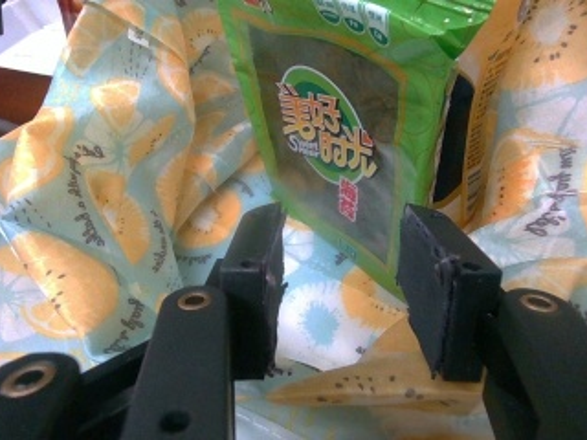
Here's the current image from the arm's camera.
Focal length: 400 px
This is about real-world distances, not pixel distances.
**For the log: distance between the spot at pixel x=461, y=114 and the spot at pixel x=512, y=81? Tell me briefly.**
They're about 2.0cm apart.

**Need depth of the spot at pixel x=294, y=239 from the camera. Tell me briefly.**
22.3cm, roughly.

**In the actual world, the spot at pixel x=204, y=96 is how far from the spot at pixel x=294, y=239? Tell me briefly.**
~10.3cm

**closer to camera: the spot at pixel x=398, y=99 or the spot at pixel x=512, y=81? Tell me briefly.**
It's the spot at pixel x=398, y=99.

